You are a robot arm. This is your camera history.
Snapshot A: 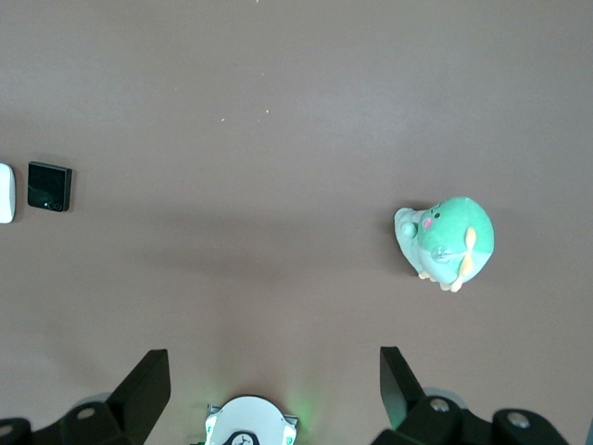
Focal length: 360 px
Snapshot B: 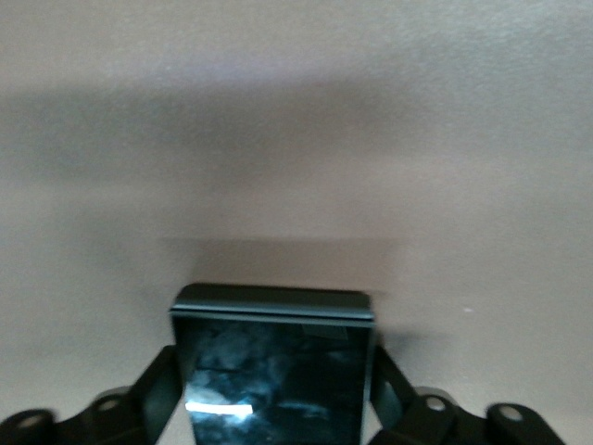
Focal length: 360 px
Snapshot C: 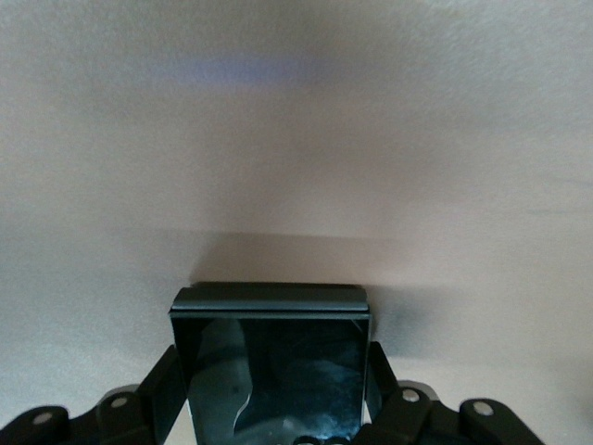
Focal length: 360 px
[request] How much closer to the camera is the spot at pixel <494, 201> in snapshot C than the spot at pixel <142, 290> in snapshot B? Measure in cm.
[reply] 2.9
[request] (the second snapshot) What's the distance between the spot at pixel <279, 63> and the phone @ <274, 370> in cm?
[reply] 10.5
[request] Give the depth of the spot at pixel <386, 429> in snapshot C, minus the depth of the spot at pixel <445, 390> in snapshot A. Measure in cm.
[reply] -61.9
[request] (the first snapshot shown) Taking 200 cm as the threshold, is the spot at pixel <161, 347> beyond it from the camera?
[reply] no
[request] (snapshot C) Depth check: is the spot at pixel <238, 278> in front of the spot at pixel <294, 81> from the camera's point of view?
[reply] no
